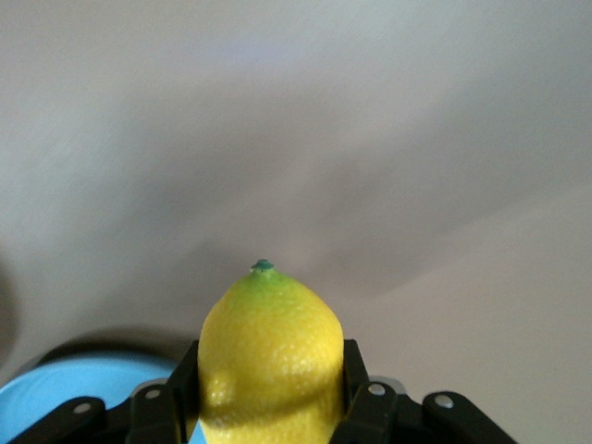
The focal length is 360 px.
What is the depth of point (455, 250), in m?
0.239
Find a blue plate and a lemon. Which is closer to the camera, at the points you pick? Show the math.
Blue plate: pixel (105, 375), depth ≈ 25.9 cm
Lemon: pixel (270, 353), depth ≈ 11.9 cm
Compare the depths: 11.9 < 25.9
Closer to the camera: lemon
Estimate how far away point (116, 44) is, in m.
0.184
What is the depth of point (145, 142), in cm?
20.5
